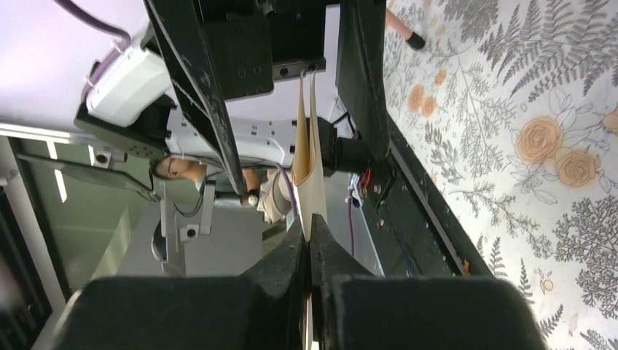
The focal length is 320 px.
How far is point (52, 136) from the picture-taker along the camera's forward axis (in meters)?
0.797

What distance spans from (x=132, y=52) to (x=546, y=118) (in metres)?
0.379

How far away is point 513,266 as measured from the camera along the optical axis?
270 mm

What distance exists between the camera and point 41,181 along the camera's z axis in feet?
9.030

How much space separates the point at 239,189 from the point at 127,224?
11.784 ft

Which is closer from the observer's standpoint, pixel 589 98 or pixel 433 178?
pixel 589 98

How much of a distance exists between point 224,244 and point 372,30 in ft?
8.836

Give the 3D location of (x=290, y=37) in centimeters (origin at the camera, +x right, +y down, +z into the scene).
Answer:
(-1.4, -8.8, 19.7)

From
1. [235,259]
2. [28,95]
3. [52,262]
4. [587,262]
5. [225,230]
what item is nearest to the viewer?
[587,262]

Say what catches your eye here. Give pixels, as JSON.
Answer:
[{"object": "letter", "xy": [309, 176]}]

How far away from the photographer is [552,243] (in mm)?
240

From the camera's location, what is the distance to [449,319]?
30 millimetres

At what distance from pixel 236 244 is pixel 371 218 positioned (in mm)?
2329

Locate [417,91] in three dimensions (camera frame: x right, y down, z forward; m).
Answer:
(0.153, -0.127, 0.457)

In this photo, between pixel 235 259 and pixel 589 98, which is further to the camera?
pixel 235 259

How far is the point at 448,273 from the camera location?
342 mm

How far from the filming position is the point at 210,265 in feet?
8.210

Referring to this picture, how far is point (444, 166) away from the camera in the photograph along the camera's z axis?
0.375m
